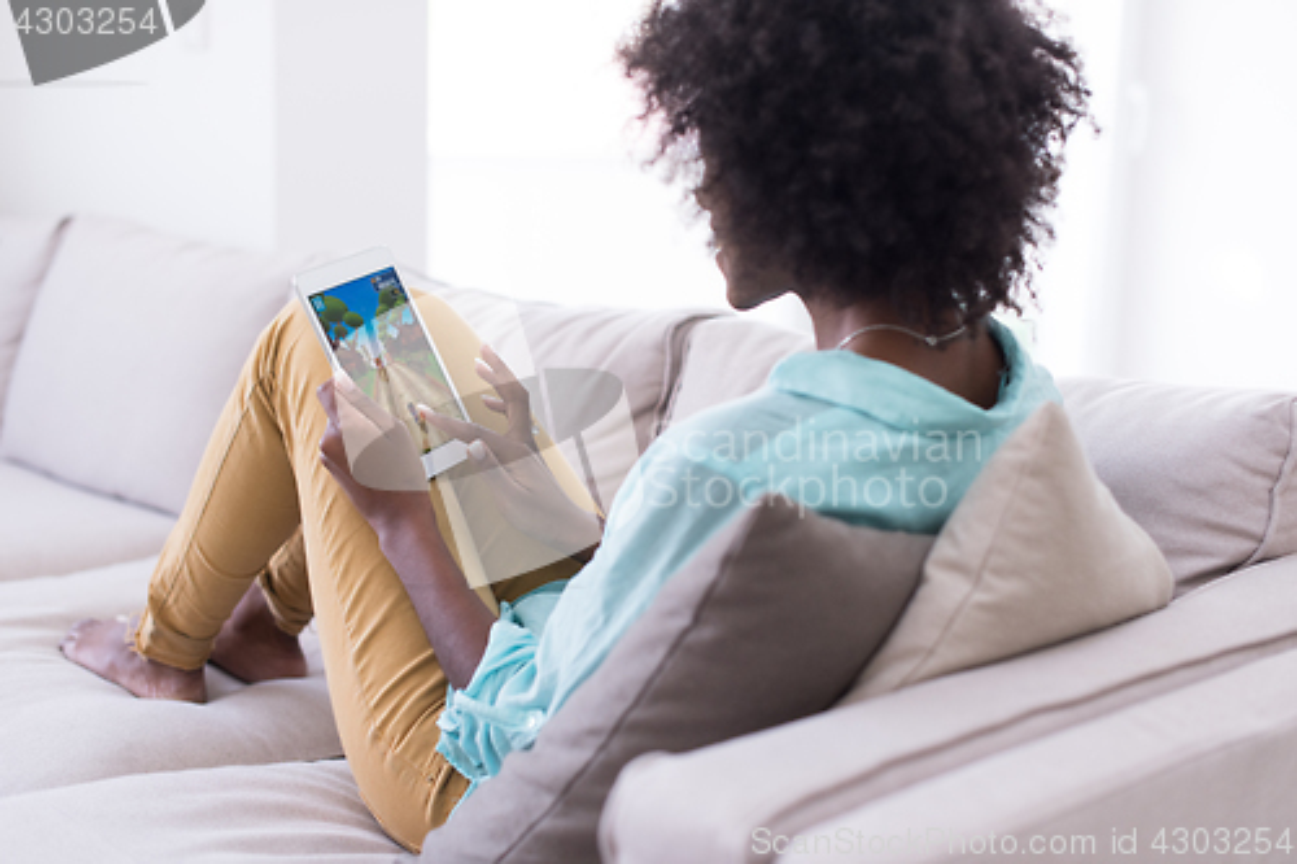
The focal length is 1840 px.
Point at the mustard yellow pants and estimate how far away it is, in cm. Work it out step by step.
Pixel: (320, 566)
Opposite edges: (263, 333), (408, 847)
Apparent size = √((408 − 263)² + (847 − 333)²) = 534 px
Physical size ≈ 47.0 cm
Distance = focal length × physical size ÷ apparent size = 1840 × 47.0 ÷ 534 = 161.9 cm
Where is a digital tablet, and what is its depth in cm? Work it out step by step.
Pixel: (385, 346)
Opposite edges: (330, 265), (457, 463)
Apparent size = √((457 − 330)² + (463 − 265)²) = 235 px
Physical size ≈ 20.5 cm
Distance = focal length × physical size ÷ apparent size = 1840 × 20.5 ÷ 235 = 160.5 cm
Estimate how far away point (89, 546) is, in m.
2.16
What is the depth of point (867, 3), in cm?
125.1
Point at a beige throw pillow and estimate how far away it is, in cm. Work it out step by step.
Pixel: (1023, 564)
Opposite edges: (849, 699), (1108, 491)
Apparent size = √((1108 − 849)² + (699 − 491)²) = 332 px
Physical size ≈ 22.5 cm
Distance = focal length × physical size ÷ apparent size = 1840 × 22.5 ÷ 332 = 124.7 cm
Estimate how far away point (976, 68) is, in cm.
128.1
